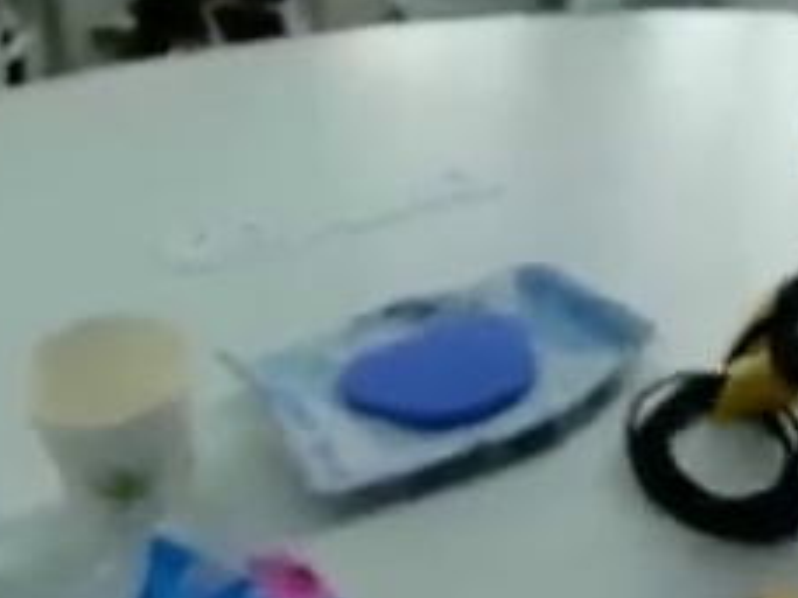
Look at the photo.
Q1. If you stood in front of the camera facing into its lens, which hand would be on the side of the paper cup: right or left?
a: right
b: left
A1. a

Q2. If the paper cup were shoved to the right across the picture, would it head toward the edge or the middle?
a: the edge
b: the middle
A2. b

